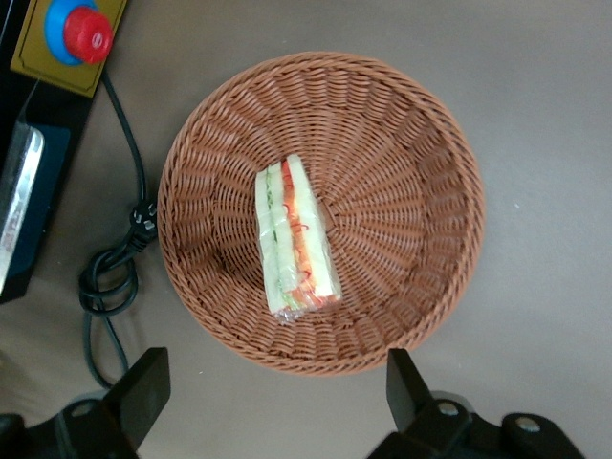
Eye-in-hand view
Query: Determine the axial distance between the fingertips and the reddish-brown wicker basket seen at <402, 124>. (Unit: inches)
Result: 7.8 inches
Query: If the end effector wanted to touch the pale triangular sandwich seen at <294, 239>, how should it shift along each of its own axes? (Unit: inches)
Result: 0.1 inches right / 1.1 inches up / 5.2 inches forward
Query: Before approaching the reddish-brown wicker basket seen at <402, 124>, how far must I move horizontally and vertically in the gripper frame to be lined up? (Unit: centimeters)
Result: 9.9 centimeters right / 12.2 centimeters up
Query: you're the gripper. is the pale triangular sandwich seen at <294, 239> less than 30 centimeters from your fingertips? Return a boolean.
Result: True
